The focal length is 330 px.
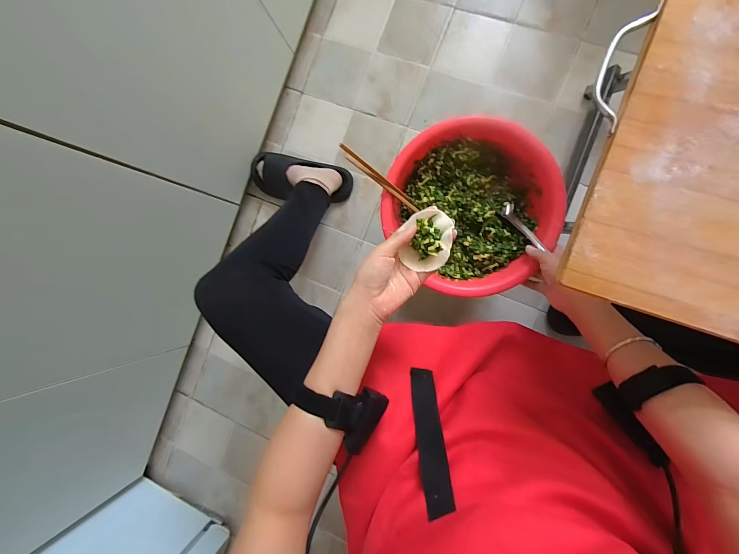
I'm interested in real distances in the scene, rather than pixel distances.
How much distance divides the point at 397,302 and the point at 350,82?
0.78 meters

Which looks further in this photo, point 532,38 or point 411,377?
point 532,38

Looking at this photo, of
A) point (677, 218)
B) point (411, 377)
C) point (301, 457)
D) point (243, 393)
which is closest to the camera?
point (677, 218)

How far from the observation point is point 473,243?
0.57 m

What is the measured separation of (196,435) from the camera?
114.1 centimetres

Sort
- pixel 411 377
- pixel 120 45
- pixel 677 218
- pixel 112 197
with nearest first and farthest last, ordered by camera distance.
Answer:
1. pixel 677 218
2. pixel 411 377
3. pixel 112 197
4. pixel 120 45

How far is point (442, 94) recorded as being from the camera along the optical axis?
0.85 metres

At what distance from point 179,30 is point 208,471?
127.0 cm

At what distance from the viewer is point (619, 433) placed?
380 millimetres

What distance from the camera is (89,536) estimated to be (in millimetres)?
893

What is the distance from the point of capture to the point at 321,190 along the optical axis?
31.43 inches

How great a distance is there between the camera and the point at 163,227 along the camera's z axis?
2.178ft

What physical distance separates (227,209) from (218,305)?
46.4 centimetres

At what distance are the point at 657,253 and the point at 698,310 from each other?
0.169ft

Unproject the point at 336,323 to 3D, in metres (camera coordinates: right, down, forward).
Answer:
(-0.036, 0.052, 0.368)

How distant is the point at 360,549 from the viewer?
39.3 centimetres

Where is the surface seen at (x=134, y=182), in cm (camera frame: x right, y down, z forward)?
(-41.7, -16.8, 58.5)

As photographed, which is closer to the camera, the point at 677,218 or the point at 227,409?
the point at 677,218

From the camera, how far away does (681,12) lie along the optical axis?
0.812 feet

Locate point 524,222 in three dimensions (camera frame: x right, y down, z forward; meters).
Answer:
(0.261, -0.092, 0.556)

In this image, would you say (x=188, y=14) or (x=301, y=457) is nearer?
(x=301, y=457)

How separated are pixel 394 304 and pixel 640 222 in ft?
0.75

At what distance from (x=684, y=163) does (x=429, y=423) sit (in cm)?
35.5
